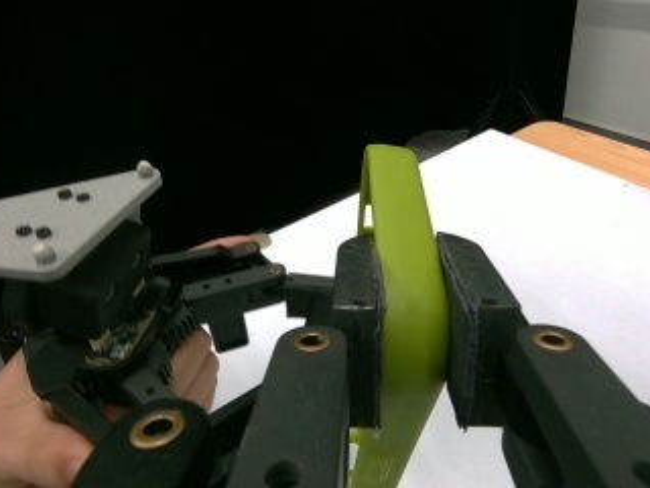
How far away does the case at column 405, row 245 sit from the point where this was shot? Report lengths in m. 0.102 m.
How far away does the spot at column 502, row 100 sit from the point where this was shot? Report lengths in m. 1.457 m.
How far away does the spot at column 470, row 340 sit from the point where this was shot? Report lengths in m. 0.073 m.
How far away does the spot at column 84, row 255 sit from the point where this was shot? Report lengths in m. 0.163 m.
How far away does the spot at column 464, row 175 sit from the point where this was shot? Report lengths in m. 0.492 m.
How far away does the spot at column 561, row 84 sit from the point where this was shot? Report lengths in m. 1.301 m.
